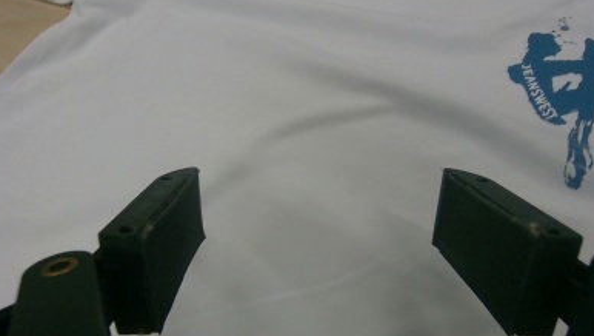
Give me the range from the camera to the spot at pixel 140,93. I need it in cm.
16.5 cm
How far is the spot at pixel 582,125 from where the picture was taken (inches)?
5.6 in
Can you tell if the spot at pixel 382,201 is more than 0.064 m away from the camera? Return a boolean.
true
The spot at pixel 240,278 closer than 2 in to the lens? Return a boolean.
false
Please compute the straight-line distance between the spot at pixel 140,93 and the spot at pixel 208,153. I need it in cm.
5.3 cm
